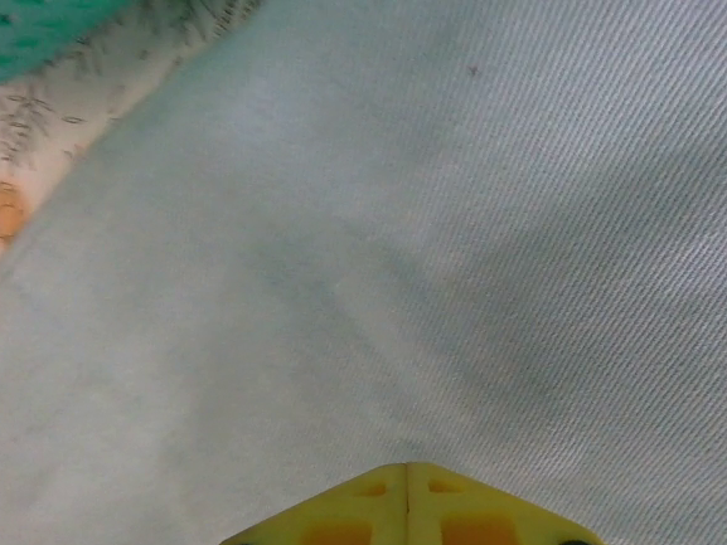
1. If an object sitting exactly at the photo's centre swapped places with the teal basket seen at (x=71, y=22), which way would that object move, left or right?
left
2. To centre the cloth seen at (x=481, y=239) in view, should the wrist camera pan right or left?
right
